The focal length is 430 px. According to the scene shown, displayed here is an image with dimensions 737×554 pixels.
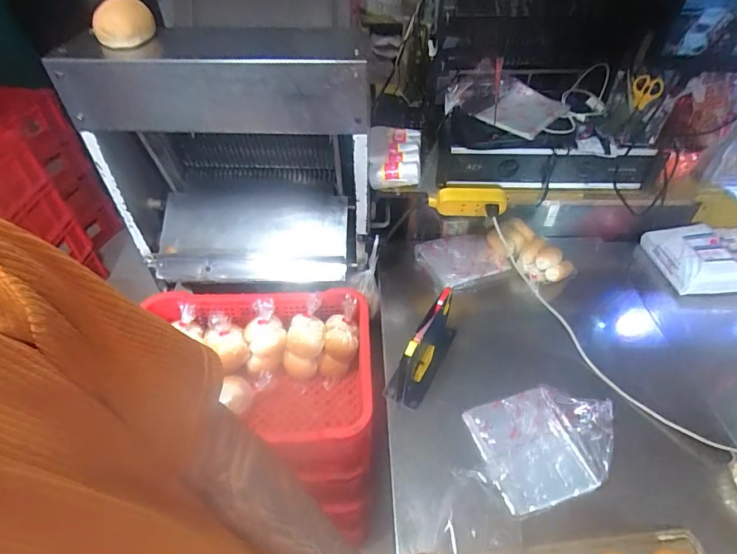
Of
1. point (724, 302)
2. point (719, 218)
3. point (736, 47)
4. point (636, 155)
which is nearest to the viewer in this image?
point (736, 47)

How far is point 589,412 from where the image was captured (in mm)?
731

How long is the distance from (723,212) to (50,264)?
1363 mm

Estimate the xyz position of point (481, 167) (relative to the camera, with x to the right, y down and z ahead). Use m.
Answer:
(0.240, -0.233, 0.908)

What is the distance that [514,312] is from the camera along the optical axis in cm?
118.9

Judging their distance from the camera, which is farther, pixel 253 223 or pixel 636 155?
pixel 253 223

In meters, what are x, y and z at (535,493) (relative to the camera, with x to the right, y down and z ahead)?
(0.265, 0.344, 0.675)

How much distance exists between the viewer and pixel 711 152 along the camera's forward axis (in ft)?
2.97

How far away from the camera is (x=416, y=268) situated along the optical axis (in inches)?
41.95

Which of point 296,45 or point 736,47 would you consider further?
point 296,45

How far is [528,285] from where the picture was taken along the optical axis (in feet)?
3.29

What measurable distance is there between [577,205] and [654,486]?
65.0 cm

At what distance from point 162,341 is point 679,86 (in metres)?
0.96

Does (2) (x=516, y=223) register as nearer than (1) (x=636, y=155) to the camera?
No

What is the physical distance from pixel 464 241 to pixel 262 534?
860 millimetres

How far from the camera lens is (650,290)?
1.05 meters

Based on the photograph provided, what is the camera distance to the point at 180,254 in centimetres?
102.1

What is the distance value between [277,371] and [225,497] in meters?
0.67

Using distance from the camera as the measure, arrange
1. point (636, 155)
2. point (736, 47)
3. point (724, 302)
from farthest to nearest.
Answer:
point (724, 302) > point (636, 155) > point (736, 47)

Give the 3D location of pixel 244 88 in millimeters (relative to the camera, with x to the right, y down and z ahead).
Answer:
(-216, -329, 746)

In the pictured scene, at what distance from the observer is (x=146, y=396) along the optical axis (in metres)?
0.33

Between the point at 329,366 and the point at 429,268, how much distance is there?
34.3 cm

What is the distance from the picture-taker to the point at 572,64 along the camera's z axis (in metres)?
1.01
